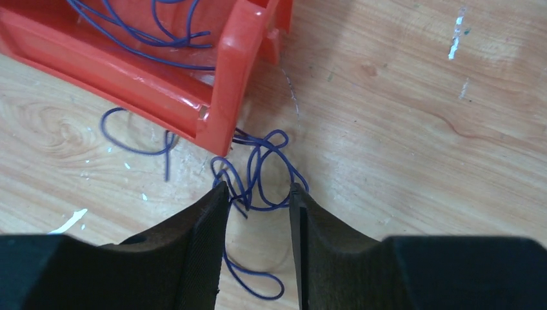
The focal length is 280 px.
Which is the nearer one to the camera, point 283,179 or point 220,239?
point 220,239

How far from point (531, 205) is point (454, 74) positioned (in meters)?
0.084

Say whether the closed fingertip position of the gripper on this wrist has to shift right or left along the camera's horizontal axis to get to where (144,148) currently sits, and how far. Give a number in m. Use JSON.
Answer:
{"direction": "left", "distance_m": 0.068}

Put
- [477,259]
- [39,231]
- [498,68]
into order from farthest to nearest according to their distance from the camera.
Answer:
[39,231] → [498,68] → [477,259]

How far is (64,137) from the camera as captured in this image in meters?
0.165

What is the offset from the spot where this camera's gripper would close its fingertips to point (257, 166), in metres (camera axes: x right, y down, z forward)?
(-0.002, -0.012, 0.010)

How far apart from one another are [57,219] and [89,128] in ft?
0.206

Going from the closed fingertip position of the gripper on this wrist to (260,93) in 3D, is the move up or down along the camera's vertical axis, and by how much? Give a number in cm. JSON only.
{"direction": "up", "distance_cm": 5.3}

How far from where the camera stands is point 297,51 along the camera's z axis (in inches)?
5.88

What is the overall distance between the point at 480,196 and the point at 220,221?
0.142 m

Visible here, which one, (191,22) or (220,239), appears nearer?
(220,239)

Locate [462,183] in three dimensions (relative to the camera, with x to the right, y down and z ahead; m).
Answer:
(0.106, 0.017, 0.152)

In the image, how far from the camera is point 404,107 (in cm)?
14.9

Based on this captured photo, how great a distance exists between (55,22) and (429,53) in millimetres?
180

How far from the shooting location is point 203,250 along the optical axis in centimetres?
8.9

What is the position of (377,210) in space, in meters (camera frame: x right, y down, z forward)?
(0.060, 0.032, 0.157)

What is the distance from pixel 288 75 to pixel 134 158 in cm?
10.2

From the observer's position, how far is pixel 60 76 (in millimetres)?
126

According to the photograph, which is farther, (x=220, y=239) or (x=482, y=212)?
(x=482, y=212)

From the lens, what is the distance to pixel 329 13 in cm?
14.6

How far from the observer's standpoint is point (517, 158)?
0.149m

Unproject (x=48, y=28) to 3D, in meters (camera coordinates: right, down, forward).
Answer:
(-0.090, -0.051, 0.111)

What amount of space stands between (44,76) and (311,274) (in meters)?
0.184

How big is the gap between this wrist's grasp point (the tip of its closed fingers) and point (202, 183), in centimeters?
3.7

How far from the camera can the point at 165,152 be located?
16.2 cm

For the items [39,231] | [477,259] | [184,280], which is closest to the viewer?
[477,259]

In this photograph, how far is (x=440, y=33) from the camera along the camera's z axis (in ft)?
0.470
